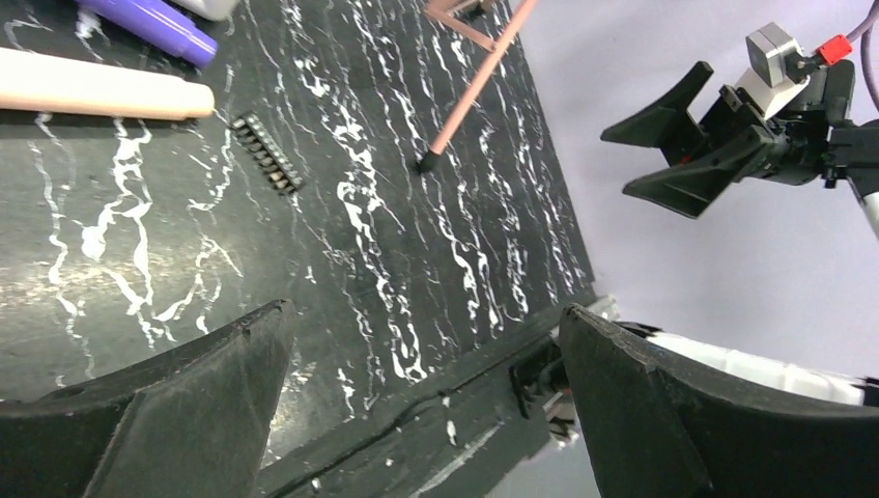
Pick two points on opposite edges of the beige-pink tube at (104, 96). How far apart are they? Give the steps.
True span: about 3.1 cm
Endpoints: (103, 114), (108, 65)
Span in the image = sqrt((108 - 103)^2 + (114 - 65)^2) = 49 px
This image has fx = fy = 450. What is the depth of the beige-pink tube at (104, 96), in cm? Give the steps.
Distance from the camera = focal length * true span / span in the image = 450 * 3.1 / 49 = 28.5 cm
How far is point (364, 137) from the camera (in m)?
0.490
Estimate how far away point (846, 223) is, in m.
0.618
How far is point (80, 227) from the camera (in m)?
0.284
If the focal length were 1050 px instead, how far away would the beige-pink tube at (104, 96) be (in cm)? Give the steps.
Distance from the camera = focal length * true span / span in the image = 1050 * 3.1 / 49 = 66.4 cm
